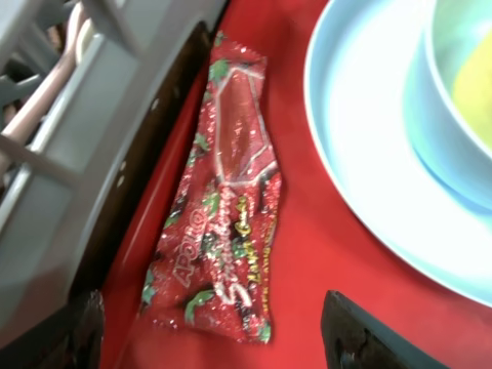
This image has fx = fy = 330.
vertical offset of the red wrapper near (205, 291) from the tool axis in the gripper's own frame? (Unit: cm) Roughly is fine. Down by 3 cm
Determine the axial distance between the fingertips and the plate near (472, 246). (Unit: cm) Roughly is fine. 5 cm
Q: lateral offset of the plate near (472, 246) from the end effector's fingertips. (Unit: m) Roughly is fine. Right by 0.11 m
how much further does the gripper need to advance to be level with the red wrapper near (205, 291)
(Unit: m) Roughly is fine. 0.04 m
